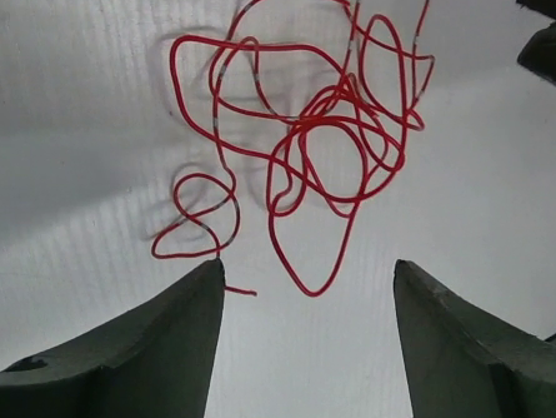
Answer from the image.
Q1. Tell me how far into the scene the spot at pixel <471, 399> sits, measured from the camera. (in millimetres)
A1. Approximately 75 millimetres.

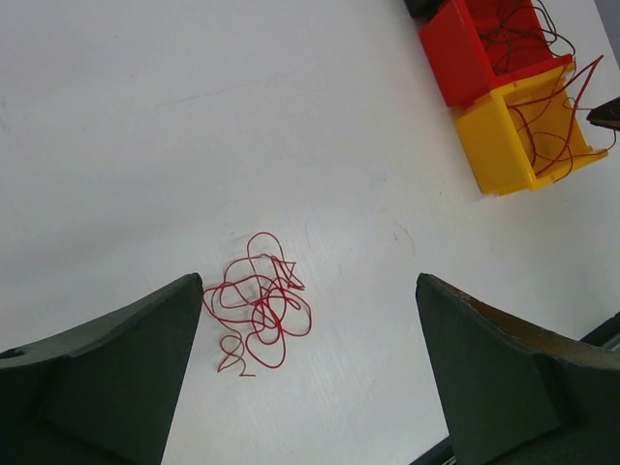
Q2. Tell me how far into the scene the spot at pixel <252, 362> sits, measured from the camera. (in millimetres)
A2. Approximately 367 millimetres.

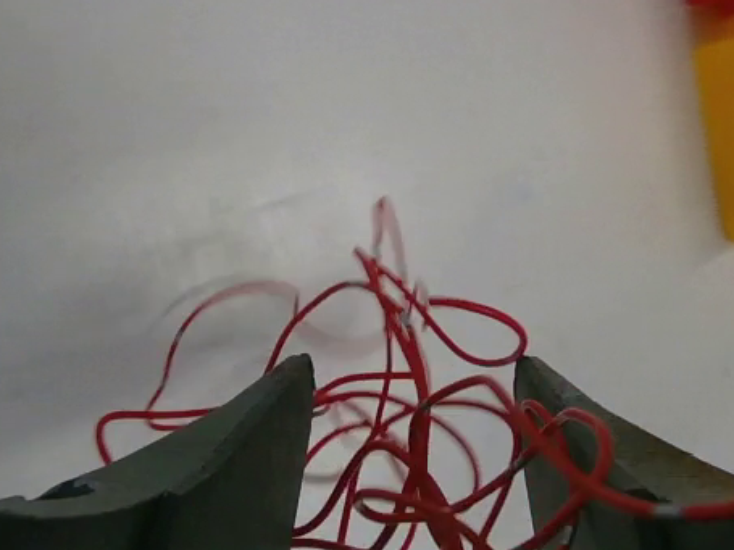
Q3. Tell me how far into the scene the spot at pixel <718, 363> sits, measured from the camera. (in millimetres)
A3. Approximately 324 millimetres.

